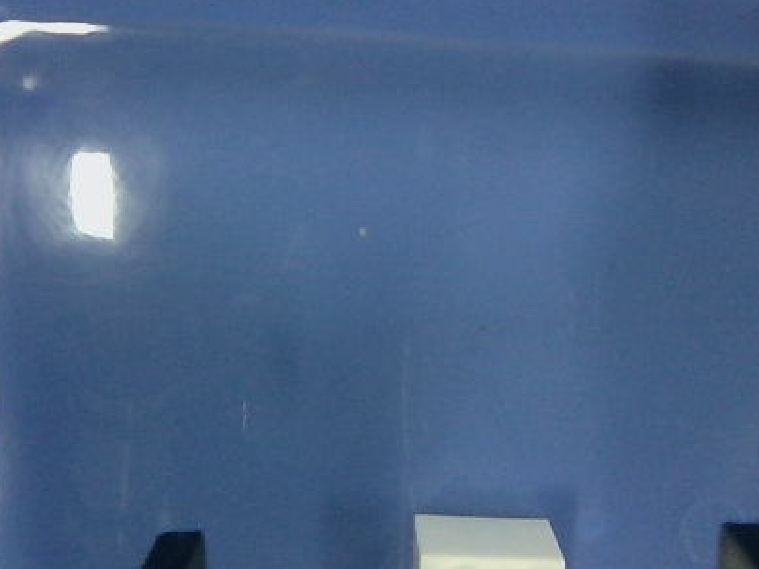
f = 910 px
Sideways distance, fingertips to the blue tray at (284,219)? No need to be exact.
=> Left 4 centimetres
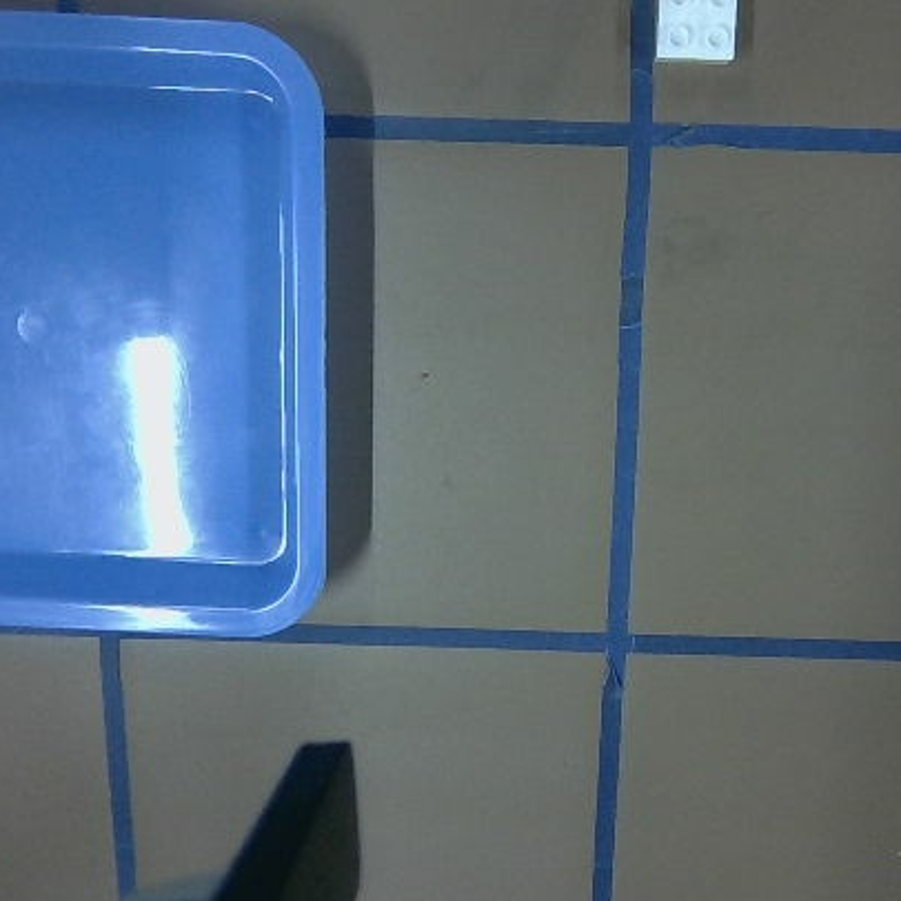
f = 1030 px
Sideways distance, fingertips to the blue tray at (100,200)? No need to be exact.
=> Left 23 centimetres
